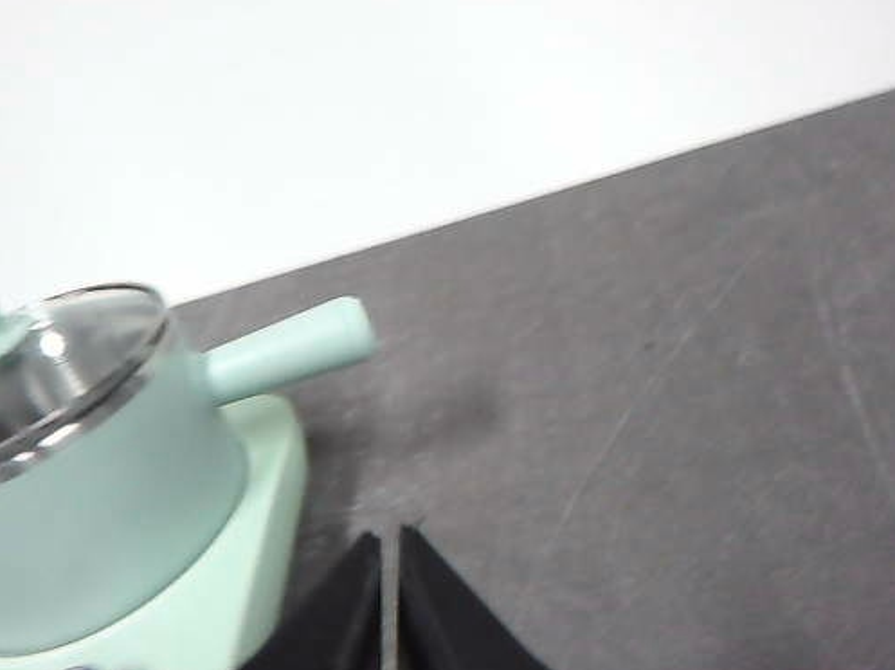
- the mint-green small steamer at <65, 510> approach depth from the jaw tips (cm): 17.0
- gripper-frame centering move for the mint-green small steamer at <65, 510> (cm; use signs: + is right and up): -12.5, -9.6
